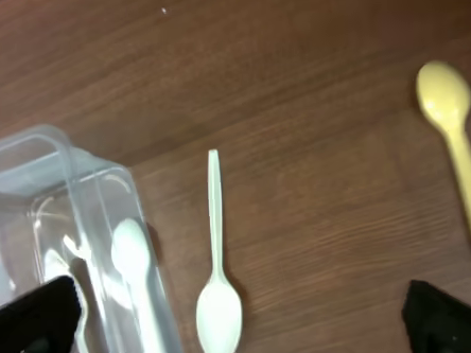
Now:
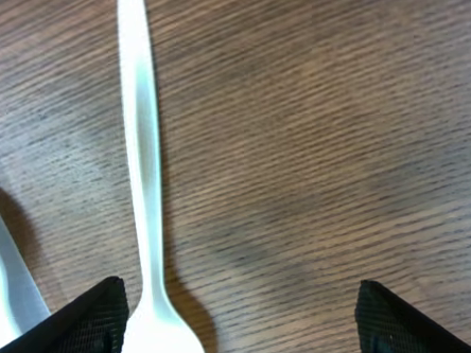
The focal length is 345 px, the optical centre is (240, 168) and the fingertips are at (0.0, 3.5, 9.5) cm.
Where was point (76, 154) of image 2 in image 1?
[185, 211]
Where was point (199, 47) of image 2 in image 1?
[238, 169]
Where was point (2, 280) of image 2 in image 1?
[147, 266]
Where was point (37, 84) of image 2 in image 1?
[173, 182]
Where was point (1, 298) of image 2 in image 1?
[145, 275]
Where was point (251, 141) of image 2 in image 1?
[259, 205]
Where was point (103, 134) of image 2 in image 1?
[197, 202]
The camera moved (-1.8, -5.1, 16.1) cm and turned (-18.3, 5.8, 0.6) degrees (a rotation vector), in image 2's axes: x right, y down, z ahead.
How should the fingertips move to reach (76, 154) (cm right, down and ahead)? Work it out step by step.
Same point in image 1: (185, 211)
Lens distortion: small
Without the rotation = (185, 211) rotated by (18.3, -5.8, -0.6) degrees = (147, 100)
Disparity in x = 147 - 76 = 71 px
Pixels from centre = 147 - 240 = -93 px
Depth = (focal length * move right - pixels from centre * move ahead) / disparity = (345 * (-1.8) - (-93) * 16.1) / 71 = (-621 - (-1497.3)) / 71 = 876.3 / 71 = 12.3 cm
Right of the camera = (x - centre x) * depth / focal length = (76 - 240) * 12.3 / 345 = -5.8 cm
Down from the camera = (y - centre y) * depth / focal length = (154 - 168) * 12.3 / 345 = -0.5 cm
From the fingertips = (right, down, depth) - fingertips = (-5.8, -0.5, 12.3) - (0.0, 3.5, 9.5) = (-5.8, -4.0, 2.8) cm
Between the fingers? no
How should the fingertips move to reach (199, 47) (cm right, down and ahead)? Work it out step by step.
Same point in image 1: (238, 169)
Lens distortion: small
Without the rotation = (238, 169) rotated by (18.3, -5.8, -0.6) degrees = (201, 55)
Disparity in y = 55 - 47 = 8 px, too small to triangulate
Estimated depth: about 10.9 cm
Right of the camera = (x - centre x) * depth / focal length = (199 - 240) * 10.9 / 345 = -1.3 cm
Down from the camera = (y - centre y) * depth / focal length = (47 - 168) * 10.9 / 345 = -3.8 cm
From the fingertips = (right, down, depth) - fingertips = (-1.3, -3.8, 10.9) - (0.0, 3.5, 9.5) = (-1.3, -7.3, 1.4) cm
Between the fingers? no
